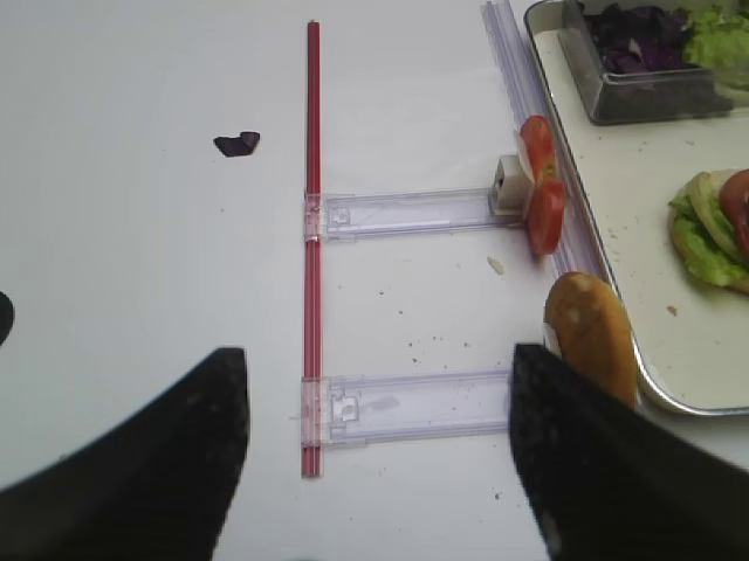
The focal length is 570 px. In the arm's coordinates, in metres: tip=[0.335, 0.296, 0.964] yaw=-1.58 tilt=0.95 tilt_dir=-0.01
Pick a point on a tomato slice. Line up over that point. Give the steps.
Tomato slice: pixel (544, 219)
Where the gripper would land: (375, 530)
Offset right in the picture ~ 0.105 m
Offset up in the picture ~ 0.165 m
Picture right, in the arm's axes = (cos(yaw), sin(yaw)) = (cos(-1.58), sin(-1.58)) = (-0.009, -1.000)
Picture up, in the arm's axes = (-sin(yaw), cos(yaw)) = (1.000, -0.009)
Move = offset right * picture right + offset up * picture up = 0.105 * (-0.009, -1.000) + 0.165 * (1.000, -0.009) = (0.164, -0.106) m
Goal = tip + move = (0.335, 0.296) + (0.164, -0.106) = (0.499, 0.190) m
Length of the move = sqrt(0.164**2 + (-0.106)**2) = 0.195 m
Lined up before moving (within 0.02 m)? 0.195 >= 0.02, so no
